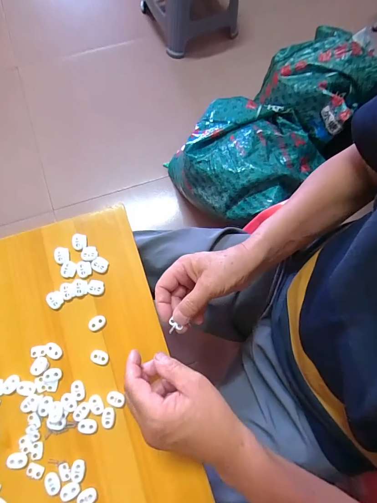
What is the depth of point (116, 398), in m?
0.351
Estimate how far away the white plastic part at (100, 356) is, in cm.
36.4
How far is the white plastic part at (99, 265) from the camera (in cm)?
38.9
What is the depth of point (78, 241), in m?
0.394
